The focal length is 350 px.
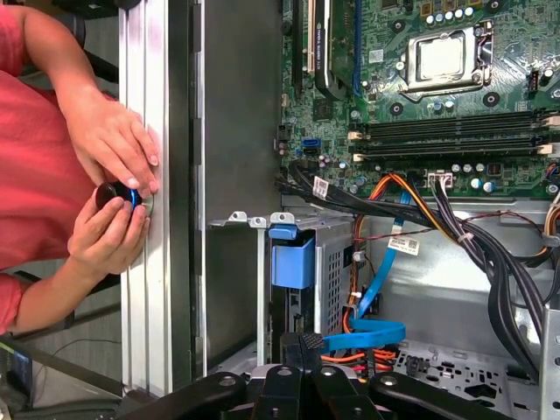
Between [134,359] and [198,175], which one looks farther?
[134,359]

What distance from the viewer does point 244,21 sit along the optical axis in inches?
11.66

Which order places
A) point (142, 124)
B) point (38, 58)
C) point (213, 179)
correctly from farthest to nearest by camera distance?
1. point (38, 58)
2. point (142, 124)
3. point (213, 179)

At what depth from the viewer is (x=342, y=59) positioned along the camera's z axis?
298mm

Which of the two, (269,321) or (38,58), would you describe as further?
(38,58)

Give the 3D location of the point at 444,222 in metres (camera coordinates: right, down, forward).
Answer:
(0.125, 0.006, 0.260)

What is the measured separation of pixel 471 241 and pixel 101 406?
0.815 m

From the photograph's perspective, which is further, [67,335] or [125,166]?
[67,335]

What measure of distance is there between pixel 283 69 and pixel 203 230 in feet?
0.727

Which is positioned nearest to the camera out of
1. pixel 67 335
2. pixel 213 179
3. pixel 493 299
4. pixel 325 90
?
pixel 493 299

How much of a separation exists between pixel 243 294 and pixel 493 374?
0.226 m

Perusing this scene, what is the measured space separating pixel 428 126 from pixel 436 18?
0.092 meters

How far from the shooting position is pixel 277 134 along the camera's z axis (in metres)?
0.369

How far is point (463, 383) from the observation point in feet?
0.920

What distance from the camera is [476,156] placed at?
11.06 inches

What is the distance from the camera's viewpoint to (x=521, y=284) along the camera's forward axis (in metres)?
0.218

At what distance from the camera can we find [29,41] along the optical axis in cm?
56.9

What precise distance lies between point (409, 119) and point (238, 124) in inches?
6.10

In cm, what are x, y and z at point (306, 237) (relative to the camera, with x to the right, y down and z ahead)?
(1.9, 1.5, 23.0)

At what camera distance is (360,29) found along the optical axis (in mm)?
331

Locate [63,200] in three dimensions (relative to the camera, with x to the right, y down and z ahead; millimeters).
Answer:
(-393, -26, 628)

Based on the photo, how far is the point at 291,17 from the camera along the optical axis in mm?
364

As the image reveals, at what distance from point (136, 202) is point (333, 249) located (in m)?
0.334
